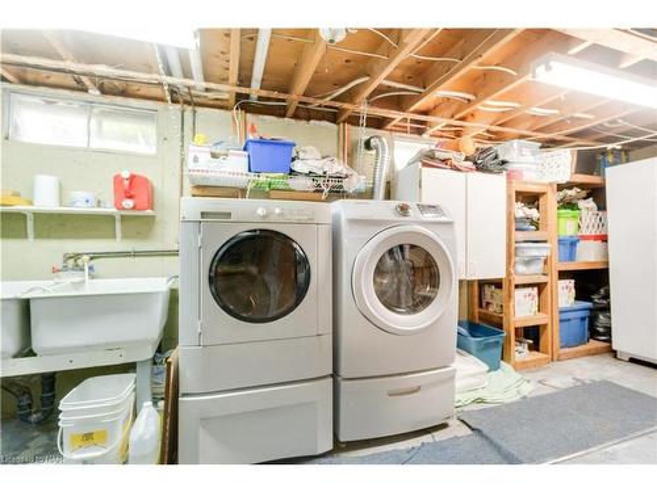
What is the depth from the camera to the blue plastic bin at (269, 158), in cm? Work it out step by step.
Edges: (243, 147), (295, 147)
Real size parallel to the image plane ≈ 36.8 cm
Size in the image = 295 − 243 = 52 px
Focal length ≈ 290 px
Distance from the camera = focal length × real size / size in the image = 290 × 36.8 / 52 = 205.2 cm
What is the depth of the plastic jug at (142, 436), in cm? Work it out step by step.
Edges: (147, 401), (143, 464)
Real size parallel to the image plane ≈ 31.7 cm
Size in the image = √((147 − 143)² + (464 − 401)²) = 63 px
Distance from the camera = focal length × real size / size in the image = 290 × 31.7 / 63 = 145.9 cm
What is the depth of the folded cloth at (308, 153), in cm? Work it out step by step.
Edges: (295, 155), (321, 154)
Real size parallel to the image plane ≈ 20.5 cm
Size in the image = √((321 − 295)² + (155 − 154)²) = 26 px
Distance from the camera = focal length × real size / size in the image = 290 × 20.5 / 26 = 228.7 cm
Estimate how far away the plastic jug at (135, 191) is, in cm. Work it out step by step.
Edges: (113, 191), (153, 191)
Real size parallel to the image plane ≈ 29.3 cm
Size in the image = 153 − 113 = 40 px
Distance from the camera = focal length × real size / size in the image = 290 × 29.3 / 40 = 212.4 cm
